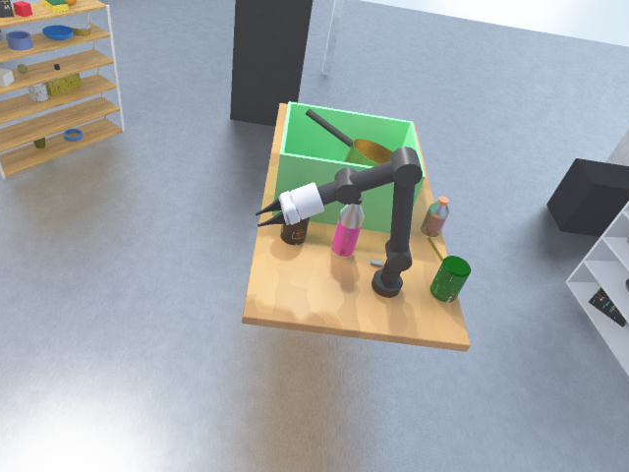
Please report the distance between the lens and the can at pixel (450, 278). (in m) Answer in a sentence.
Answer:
The can at pixel (450, 278) sits about 1.22 m away.
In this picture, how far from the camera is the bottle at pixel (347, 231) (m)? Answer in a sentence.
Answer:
It's 1.26 m away.
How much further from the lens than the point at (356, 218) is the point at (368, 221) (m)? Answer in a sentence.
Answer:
The point at (368, 221) sits 0.19 m further back.
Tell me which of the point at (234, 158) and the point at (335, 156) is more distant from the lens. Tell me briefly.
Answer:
the point at (234, 158)
